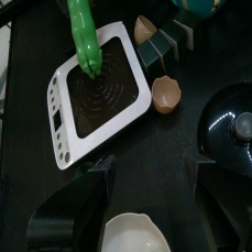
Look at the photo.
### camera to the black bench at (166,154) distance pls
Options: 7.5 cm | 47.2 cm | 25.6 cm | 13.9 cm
25.6 cm

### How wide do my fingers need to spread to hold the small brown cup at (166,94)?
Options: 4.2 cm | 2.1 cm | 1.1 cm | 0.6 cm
4.2 cm

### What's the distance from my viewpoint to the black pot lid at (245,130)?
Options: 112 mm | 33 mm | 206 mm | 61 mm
206 mm

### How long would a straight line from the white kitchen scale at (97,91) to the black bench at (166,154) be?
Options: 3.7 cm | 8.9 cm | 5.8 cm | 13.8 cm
13.8 cm

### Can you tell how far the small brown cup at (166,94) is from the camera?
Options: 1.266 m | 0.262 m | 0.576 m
0.262 m

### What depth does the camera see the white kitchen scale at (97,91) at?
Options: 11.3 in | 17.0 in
11.3 in

